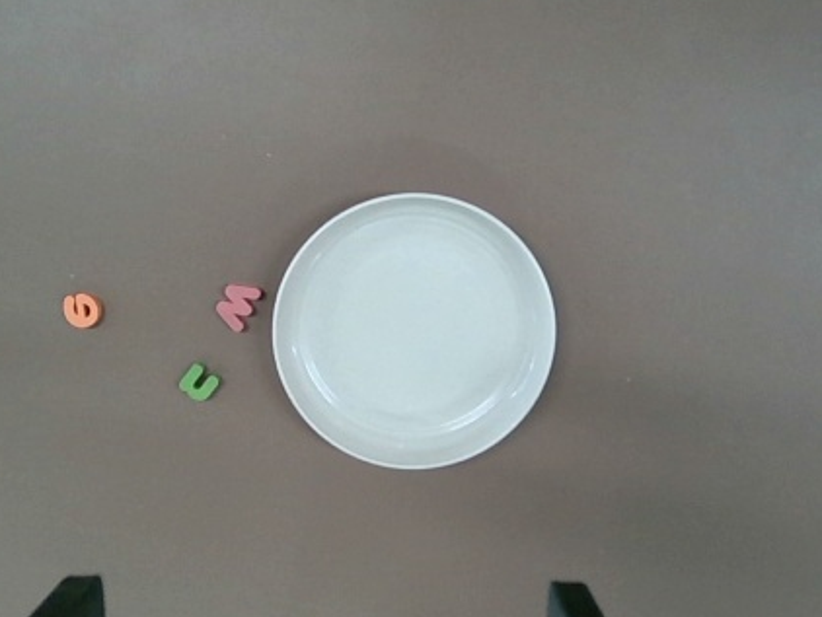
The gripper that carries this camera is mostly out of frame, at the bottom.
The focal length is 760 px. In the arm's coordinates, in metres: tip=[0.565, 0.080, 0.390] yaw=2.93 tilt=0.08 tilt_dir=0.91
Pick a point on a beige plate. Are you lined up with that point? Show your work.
Beige plate: pixel (413, 331)
Where the gripper would land: (380, 307)
Gap right in the image ≈ 0.024 m
Gap up in the image ≈ -0.018 m
Image right, in the arm's axes = (cos(yaw), sin(yaw)) = (cos(2.93), sin(2.93)) = (-0.978, 0.210)
Image up, in the arm's axes = (-sin(yaw), cos(yaw)) = (-0.210, -0.978)
Move = gap right × image right + gap up × image up = 0.024 × (-0.978, 0.210) + (-0.018) × (-0.210, -0.978) = (-0.020, 0.023) m
New position = tip + move = (0.565, 0.080) + (-0.020, 0.023) = (0.545, 0.103) m
Length of the move = √((-0.020)² + 0.023²) = 0.030 m
Lined up (within 0.02 m)? 0.030 ≥ 0.02, so no
